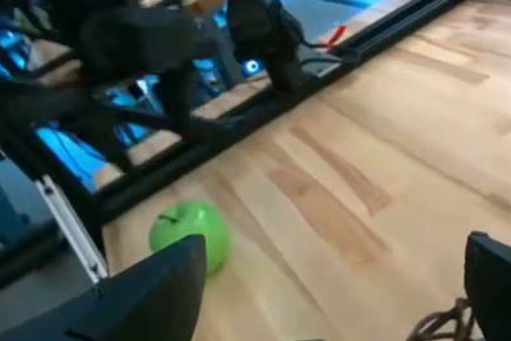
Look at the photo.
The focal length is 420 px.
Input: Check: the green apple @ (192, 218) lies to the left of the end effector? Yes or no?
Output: Yes
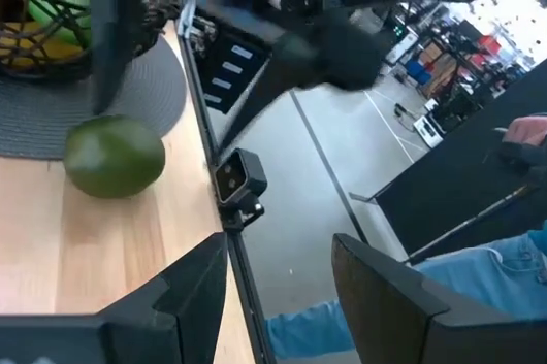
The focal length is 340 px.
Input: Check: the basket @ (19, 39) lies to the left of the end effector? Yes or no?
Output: Yes
